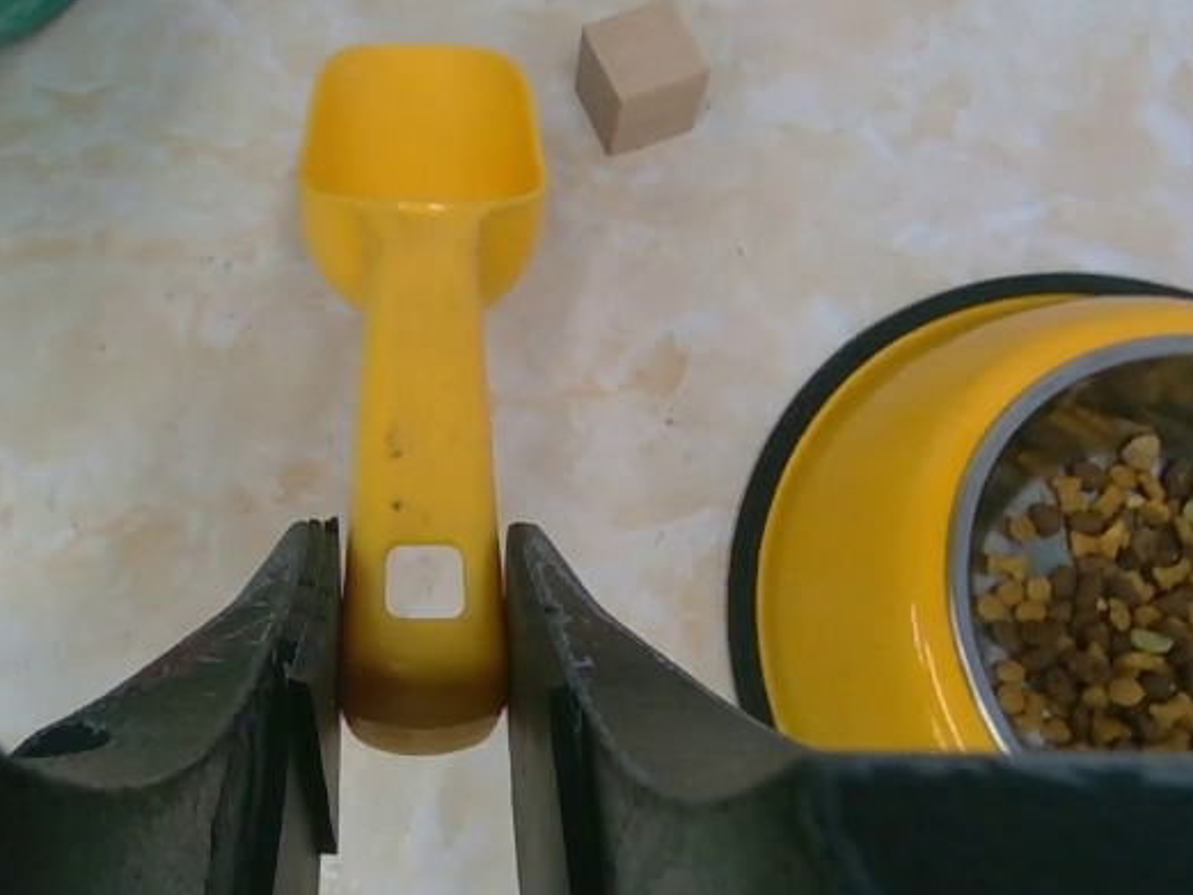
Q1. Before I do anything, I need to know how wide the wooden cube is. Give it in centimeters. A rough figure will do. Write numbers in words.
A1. Four centimetres

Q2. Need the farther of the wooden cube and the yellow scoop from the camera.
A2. The wooden cube

